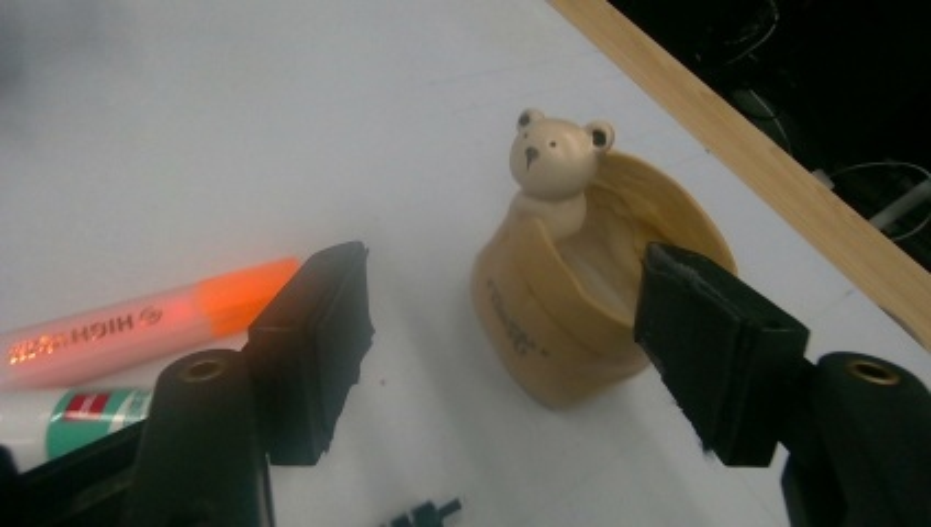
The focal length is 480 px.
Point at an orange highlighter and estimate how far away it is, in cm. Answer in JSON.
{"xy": [143, 321], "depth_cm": 17.6}
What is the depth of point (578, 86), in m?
0.341
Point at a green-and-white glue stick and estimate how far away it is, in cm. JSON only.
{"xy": [66, 422], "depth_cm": 14.3}
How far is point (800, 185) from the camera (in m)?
0.348
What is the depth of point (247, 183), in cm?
23.9
